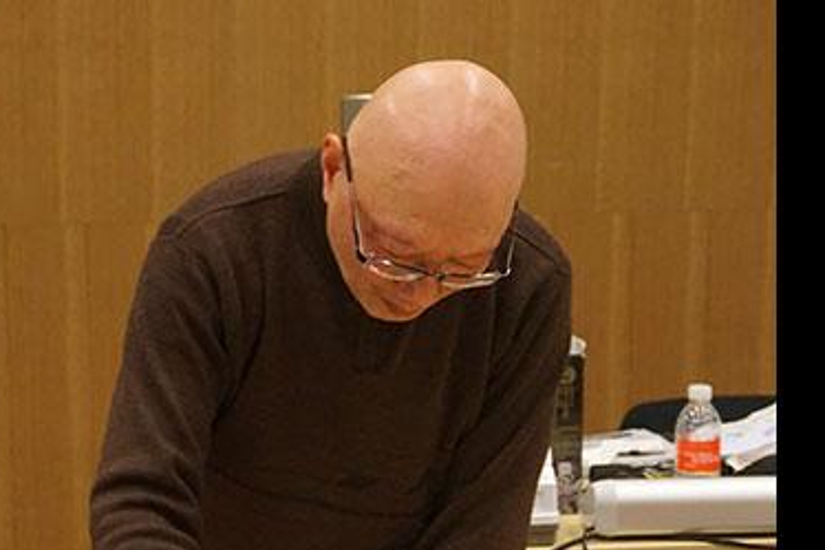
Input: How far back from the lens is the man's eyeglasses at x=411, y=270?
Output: ~212.4 centimeters.
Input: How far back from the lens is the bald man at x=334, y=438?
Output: ~231.1 centimeters.
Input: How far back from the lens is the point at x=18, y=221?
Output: ~399.6 centimeters.
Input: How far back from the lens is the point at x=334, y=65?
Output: ~402.1 centimeters.
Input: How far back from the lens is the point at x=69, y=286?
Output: ~403.2 centimeters.
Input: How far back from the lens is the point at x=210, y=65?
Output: ~399.6 centimeters.
